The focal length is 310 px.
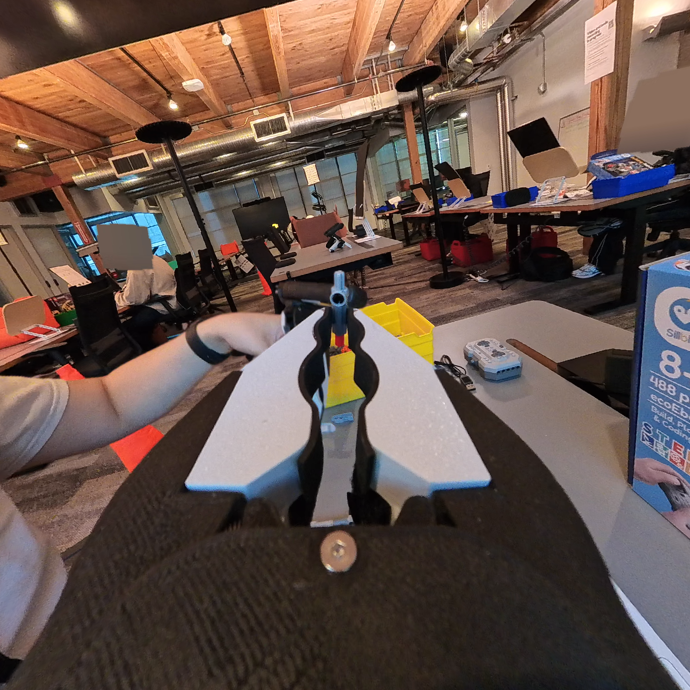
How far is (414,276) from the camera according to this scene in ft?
13.401

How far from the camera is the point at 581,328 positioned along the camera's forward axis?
1.950ft

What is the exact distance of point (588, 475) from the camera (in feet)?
1.089

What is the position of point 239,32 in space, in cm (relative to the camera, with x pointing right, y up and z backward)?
(-138.6, 412.7, -392.9)

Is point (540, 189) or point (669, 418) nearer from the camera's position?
point (669, 418)

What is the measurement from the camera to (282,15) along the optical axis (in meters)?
3.793

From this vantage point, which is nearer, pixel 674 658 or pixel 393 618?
pixel 393 618

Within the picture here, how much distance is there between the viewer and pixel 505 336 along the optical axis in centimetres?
63.9

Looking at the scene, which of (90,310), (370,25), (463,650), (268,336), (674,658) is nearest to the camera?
(463,650)

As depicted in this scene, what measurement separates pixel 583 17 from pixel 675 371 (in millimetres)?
6955

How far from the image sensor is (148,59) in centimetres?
395.7

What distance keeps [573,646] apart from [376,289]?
402.4 cm

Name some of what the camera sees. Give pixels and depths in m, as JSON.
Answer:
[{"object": "grey connector", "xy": [339, 298], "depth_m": 0.142}, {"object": "blue box", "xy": [677, 386], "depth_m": 0.227}, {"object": "yellow parts bin", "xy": [398, 322], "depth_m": 0.723}, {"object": "grey controller", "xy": [493, 358], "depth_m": 0.513}]

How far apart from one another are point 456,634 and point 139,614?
44 mm

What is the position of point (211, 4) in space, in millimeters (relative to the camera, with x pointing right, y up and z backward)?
(-899, 2307, -2005)

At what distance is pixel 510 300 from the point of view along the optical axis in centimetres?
259.6

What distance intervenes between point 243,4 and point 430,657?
316.5 centimetres

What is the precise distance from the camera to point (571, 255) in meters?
3.246
